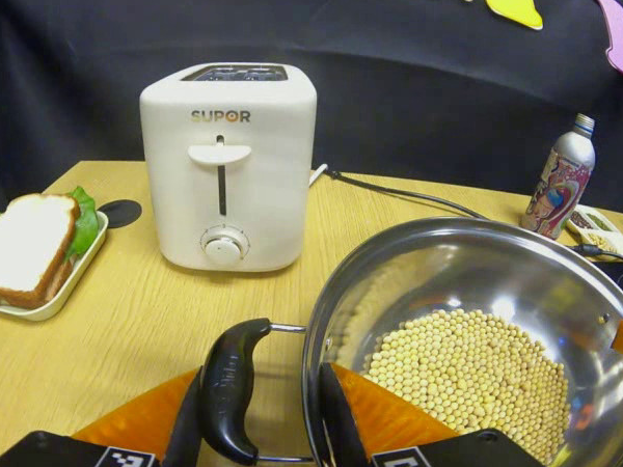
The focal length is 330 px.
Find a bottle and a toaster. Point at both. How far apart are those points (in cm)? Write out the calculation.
Bottle: pixel (554, 199), depth ≈ 30.0 cm
Toaster: pixel (227, 111), depth ≈ 17.9 cm
Gap across the image ≈ 37.9 cm
Depth gap = 30.0 - 17.9 = 12.1 cm
Total distance = √(gap across the image² + depth gap²) = √(37.9² + 12.1²) = 39.8 cm
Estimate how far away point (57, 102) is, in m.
0.432
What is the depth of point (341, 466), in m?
0.077
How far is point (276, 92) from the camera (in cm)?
18.7
